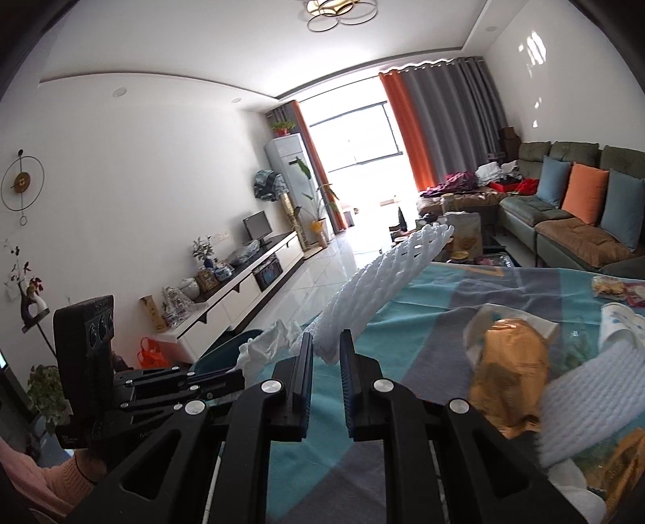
The real-world distance between the surface at [316, 161] and the surface at [503, 227] is approximately 9.0 ft.
The depth of the surface at [503, 227] is 5.9 ft.
In camera coordinates, the surface at [273, 407] has a depth of 0.2 ft.
Between the surface at [316, 161] and the surface at [424, 109], the one that lies farther from the camera is the surface at [316, 161].
When the surface at [341, 105] and the surface at [406, 230] are compared by distance to the camera, the closer is the surface at [406, 230].
The photo places the surface at [413, 371] at a depth of 0.8 ft.
